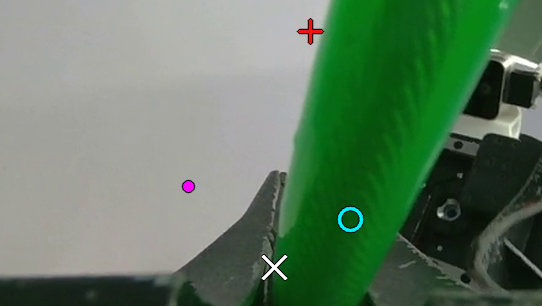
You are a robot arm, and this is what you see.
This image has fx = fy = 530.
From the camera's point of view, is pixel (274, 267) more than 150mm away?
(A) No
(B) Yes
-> A
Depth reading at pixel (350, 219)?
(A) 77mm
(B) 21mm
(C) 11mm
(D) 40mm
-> A
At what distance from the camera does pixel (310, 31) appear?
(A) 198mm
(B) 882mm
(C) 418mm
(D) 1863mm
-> B
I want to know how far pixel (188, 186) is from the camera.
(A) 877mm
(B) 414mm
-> A
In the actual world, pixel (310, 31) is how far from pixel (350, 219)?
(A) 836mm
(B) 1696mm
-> A
